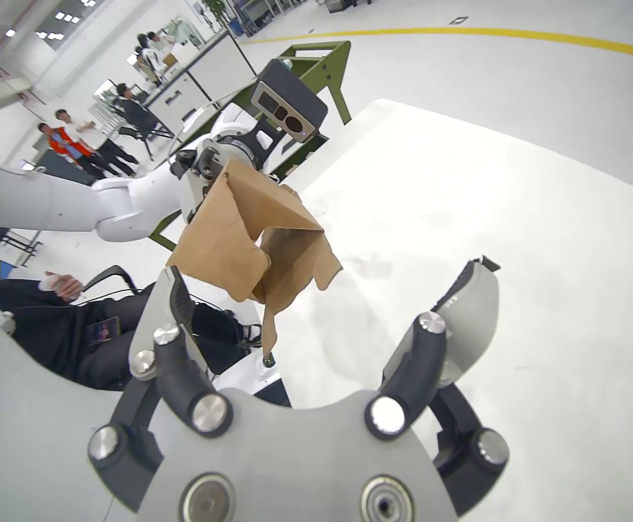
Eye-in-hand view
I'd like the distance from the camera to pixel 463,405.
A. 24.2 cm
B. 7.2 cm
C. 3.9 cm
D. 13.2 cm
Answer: B
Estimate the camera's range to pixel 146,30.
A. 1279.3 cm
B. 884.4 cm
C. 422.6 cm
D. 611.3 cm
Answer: C
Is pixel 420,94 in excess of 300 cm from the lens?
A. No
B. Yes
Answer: A
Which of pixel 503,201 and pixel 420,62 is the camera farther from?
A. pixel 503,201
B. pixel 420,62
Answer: B
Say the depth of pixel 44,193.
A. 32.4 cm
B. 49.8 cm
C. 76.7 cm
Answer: A
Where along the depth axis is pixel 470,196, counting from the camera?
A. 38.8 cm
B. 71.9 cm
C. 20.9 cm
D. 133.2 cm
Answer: A
